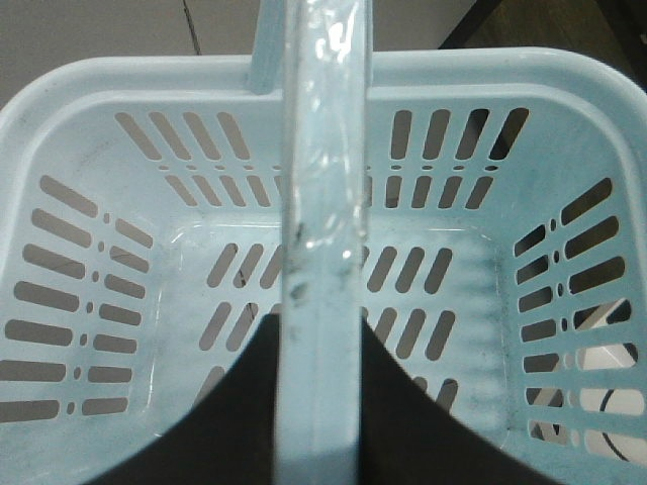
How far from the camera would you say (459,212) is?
0.322m

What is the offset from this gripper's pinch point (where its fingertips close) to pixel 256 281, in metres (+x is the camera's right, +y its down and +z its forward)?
(-0.036, 0.010, 0.211)

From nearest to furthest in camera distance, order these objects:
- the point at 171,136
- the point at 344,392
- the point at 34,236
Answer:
the point at 344,392
the point at 34,236
the point at 171,136

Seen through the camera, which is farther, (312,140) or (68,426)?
(68,426)

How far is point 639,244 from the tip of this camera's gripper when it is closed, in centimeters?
14.0

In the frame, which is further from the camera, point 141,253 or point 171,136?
point 141,253

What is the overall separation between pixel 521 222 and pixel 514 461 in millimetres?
247

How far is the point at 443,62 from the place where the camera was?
20.7 centimetres

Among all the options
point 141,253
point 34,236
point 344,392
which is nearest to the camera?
point 344,392

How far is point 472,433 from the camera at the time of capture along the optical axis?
70 millimetres

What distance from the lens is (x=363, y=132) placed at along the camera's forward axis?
3.53 inches

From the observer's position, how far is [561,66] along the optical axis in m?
0.199

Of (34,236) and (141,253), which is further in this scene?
(141,253)

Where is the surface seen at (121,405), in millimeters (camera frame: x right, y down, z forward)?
(-112, 110, 300)

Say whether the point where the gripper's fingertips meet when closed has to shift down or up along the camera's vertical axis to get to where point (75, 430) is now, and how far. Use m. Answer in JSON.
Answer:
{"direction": "down", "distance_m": 0.076}

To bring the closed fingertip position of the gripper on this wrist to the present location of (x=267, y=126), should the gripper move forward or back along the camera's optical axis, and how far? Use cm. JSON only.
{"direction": "forward", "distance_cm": 12.4}

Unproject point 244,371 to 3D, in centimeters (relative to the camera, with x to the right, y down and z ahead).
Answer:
(-1.2, 2.6, 8.8)

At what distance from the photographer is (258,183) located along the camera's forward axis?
308 mm

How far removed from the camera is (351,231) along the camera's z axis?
86 millimetres

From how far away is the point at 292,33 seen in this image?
94 mm

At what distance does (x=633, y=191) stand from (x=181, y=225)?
0.261 m

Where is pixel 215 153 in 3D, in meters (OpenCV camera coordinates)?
(-0.054, -0.039, 0.286)

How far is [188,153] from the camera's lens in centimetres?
27.8

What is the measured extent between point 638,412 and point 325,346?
175mm

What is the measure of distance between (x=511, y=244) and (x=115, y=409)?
0.254m

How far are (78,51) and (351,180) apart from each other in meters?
1.450

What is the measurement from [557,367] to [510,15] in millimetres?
1372
